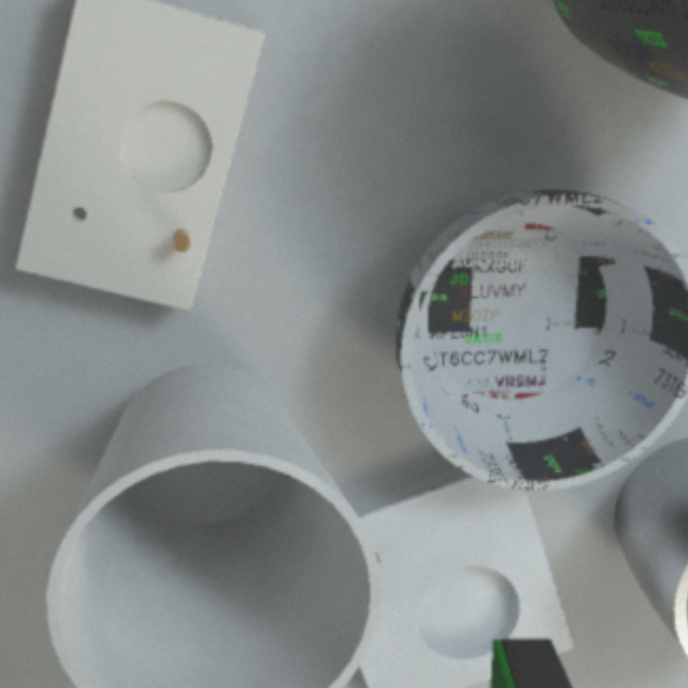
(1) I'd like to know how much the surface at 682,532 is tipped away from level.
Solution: 89°.
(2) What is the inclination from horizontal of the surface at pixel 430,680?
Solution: 0°.
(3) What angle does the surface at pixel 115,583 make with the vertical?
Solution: 8°.
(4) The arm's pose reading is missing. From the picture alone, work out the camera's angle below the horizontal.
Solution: 70°.
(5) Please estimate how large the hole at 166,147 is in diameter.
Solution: 3 centimeters.
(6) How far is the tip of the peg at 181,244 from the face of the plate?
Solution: 1 centimeter.
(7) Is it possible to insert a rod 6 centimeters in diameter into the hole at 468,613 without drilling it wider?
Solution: No.
